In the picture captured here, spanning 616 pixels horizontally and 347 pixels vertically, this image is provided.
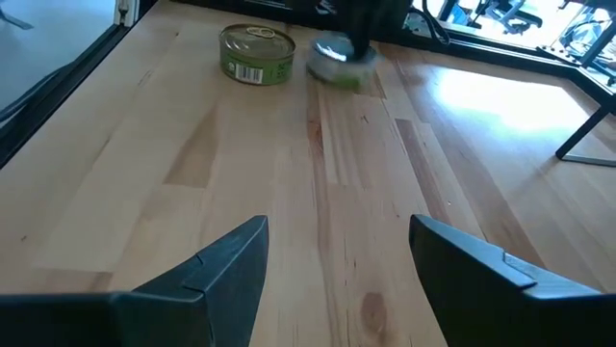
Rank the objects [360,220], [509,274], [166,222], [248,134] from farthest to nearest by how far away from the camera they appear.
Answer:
[248,134]
[360,220]
[166,222]
[509,274]

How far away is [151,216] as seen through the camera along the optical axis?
0.207 m

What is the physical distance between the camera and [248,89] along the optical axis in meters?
0.340

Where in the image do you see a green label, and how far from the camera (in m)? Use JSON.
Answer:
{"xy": [257, 55], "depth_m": 0.329}

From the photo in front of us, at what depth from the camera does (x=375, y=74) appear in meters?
0.430

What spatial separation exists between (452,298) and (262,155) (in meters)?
0.213

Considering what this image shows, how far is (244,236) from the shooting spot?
0.279 ft

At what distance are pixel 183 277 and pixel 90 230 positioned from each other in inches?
6.68

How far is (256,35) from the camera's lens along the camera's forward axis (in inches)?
14.19

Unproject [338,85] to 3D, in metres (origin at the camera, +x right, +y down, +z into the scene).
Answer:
(0.029, -0.109, 0.387)

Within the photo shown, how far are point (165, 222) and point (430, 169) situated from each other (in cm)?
23.9

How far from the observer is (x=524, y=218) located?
285mm

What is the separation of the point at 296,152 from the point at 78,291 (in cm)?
18.0

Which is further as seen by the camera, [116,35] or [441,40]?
[441,40]

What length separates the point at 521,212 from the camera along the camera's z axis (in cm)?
29.0

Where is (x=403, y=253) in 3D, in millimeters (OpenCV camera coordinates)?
(65, 59, 230)

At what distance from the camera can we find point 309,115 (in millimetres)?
328

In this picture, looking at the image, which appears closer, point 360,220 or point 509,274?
point 509,274
